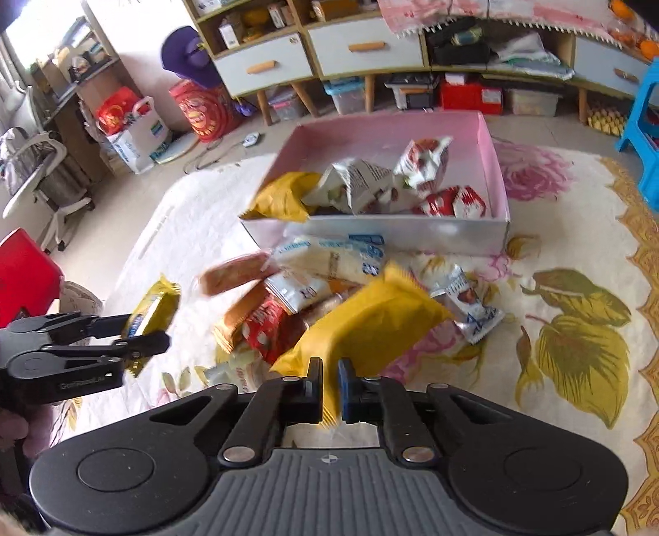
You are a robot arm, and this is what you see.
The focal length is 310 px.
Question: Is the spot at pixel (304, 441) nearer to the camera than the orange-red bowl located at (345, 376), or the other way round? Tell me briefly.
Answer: I don't see any orange-red bowl in this image.

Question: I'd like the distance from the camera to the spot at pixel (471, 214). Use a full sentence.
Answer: As far as I can tell, the spot at pixel (471, 214) is 10 inches from the camera.

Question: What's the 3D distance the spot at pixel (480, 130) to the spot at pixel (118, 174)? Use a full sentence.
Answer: Taking depth into account, the spot at pixel (480, 130) and the spot at pixel (118, 174) are 82 inches apart.

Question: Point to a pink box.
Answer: (496, 173)

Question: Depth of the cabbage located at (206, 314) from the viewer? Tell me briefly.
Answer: There isn't a cabbage in this view.

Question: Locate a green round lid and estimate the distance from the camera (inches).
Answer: I don't see any green round lid in this image.

